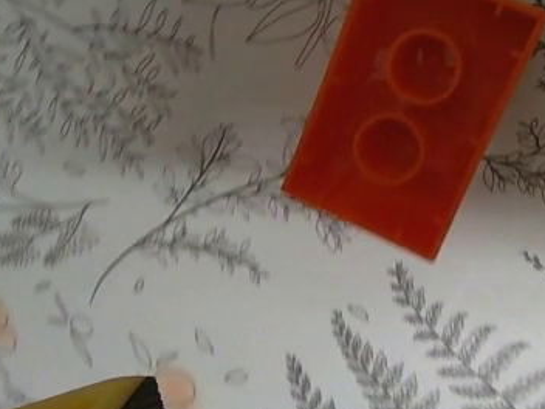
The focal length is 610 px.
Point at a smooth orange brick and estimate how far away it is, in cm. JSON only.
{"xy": [414, 123], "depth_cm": 10.7}
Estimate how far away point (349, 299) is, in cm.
14.2
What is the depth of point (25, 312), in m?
0.17
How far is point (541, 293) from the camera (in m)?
0.13
